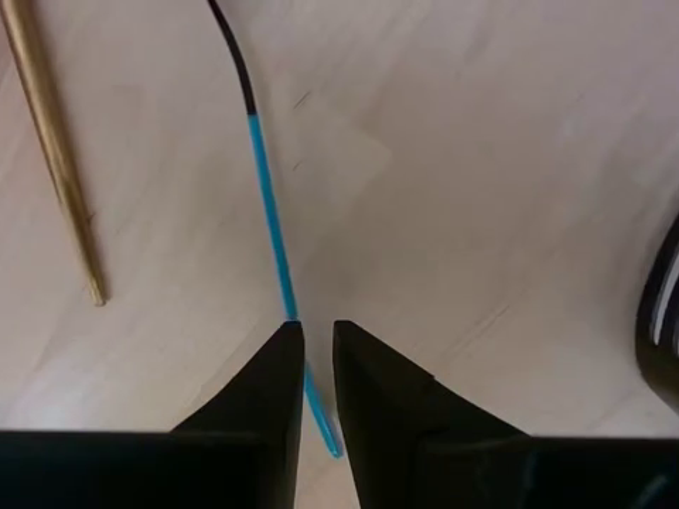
The range from the camera to the gold handle is 11.6 centimeters.
Depth aside, aligning with the gold handle needs a move of 7.3 centimeters to the left and 6.8 centimeters up.
